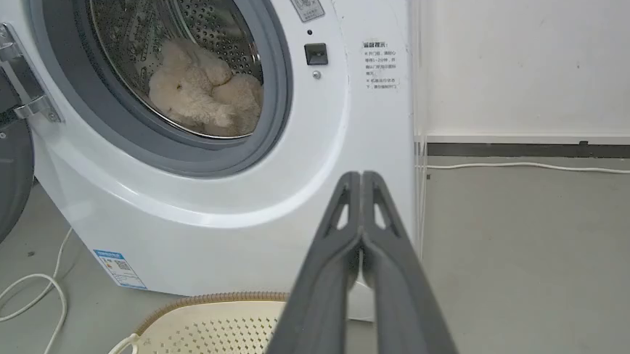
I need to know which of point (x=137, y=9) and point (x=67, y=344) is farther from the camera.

Point (x=67, y=344).

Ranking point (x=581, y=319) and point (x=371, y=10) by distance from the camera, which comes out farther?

Point (x=581, y=319).

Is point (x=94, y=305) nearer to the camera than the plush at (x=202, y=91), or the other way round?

The plush at (x=202, y=91).

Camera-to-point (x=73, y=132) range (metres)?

Around 0.549 m.

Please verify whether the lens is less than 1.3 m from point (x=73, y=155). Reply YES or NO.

YES.

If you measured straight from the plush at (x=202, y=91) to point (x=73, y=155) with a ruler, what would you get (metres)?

Around 0.212 m.

